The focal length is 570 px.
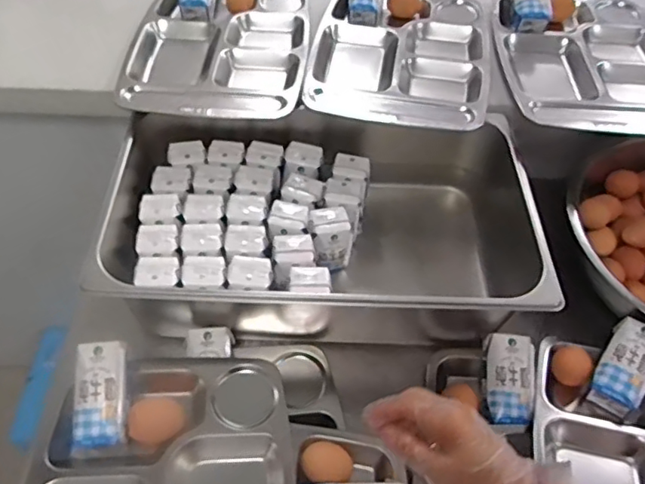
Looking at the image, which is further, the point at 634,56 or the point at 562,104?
the point at 634,56

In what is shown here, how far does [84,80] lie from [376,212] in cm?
64.9

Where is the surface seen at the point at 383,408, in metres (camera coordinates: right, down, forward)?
(0.051, 0.140, 0.482)

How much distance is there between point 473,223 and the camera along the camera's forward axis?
821 mm

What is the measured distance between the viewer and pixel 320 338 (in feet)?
2.35

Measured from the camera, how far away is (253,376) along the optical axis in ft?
2.02

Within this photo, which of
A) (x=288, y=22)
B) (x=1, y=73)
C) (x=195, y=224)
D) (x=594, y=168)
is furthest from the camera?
(x=1, y=73)

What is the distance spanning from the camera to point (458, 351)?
27.79 inches

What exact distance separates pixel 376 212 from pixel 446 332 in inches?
8.23

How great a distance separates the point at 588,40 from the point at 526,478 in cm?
69.6

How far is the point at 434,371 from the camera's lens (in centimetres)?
67.8

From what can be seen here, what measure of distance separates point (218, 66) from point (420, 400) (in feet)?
1.76

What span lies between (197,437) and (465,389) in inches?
12.02

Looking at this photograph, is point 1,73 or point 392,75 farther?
point 1,73

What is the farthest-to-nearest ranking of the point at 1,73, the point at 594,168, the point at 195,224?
the point at 1,73 → the point at 594,168 → the point at 195,224

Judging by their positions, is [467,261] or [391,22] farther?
[391,22]

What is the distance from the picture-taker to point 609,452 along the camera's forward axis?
0.61 m

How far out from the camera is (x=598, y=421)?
24.55 inches

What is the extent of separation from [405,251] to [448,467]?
401 mm

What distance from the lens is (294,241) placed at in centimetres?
69.5

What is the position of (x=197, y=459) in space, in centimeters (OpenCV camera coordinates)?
(-12.5, 21.7, 57.0)

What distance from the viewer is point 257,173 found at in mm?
755

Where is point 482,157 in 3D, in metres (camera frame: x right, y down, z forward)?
(0.221, -0.118, 0.793)
